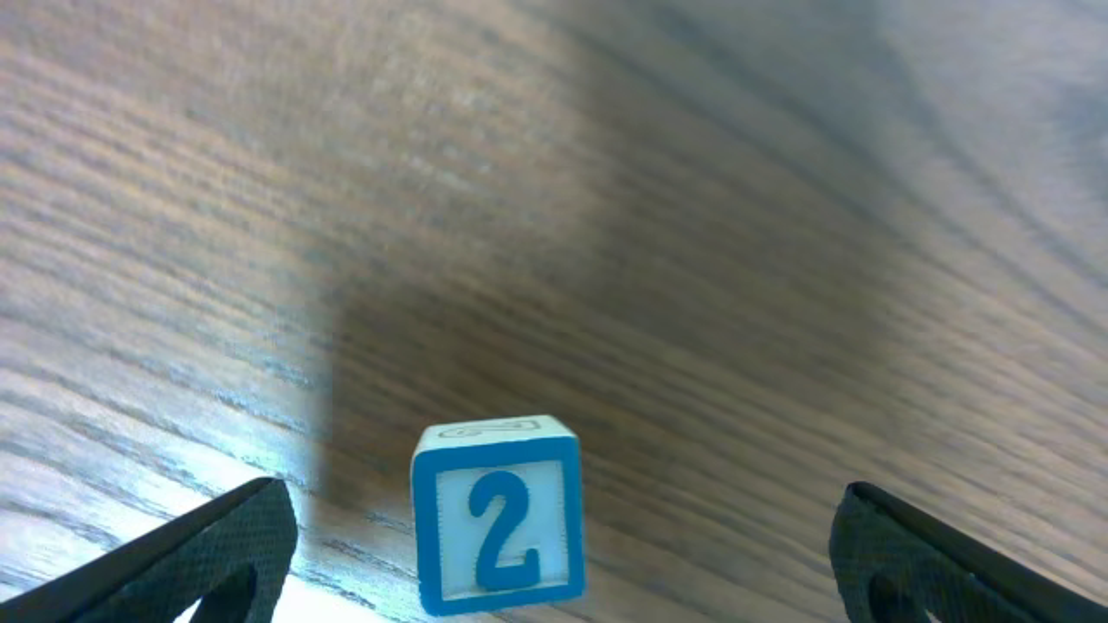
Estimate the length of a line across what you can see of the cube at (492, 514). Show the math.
Physical size ≈ 2.9 cm
Opposite edges: (415, 521), (581, 508)
Size in pixels = sqrt((581 - 415)^2 + (521 - 508)^2) = 167 px
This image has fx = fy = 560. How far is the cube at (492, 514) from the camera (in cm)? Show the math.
Depth = focal length * physical size / size in pixels = 560 * 2.9 / 167 = 9.7 cm
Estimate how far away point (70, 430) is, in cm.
11.7
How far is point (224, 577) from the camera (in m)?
0.08
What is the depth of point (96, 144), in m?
0.12
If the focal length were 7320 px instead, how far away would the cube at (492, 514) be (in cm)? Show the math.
Depth = focal length * physical size / size in pixels = 7320 * 2.9 / 167 = 127.1 cm
